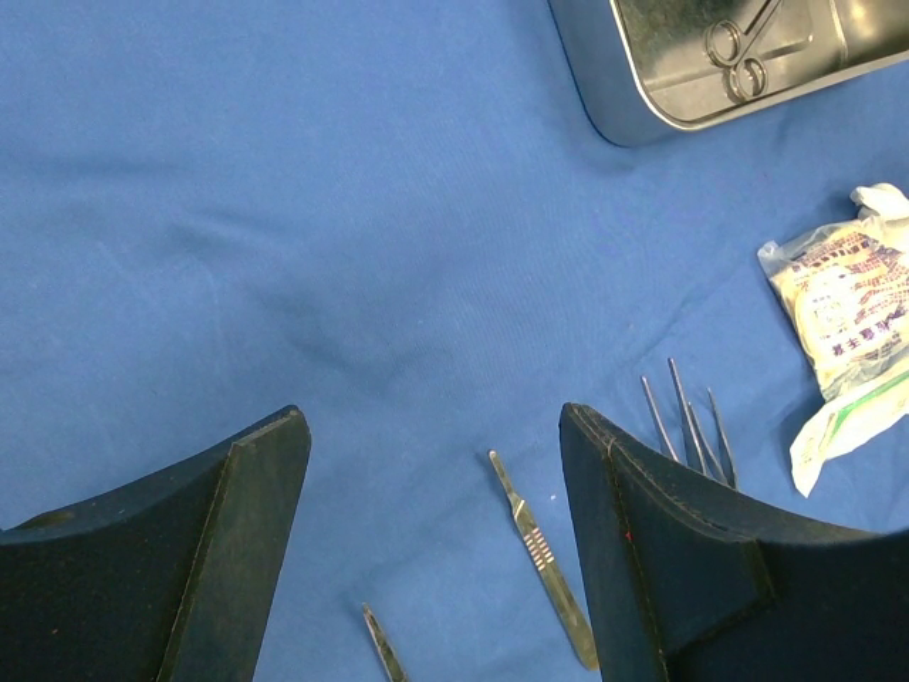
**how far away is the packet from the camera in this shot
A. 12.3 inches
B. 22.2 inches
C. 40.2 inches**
A

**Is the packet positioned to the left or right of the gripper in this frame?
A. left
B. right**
B

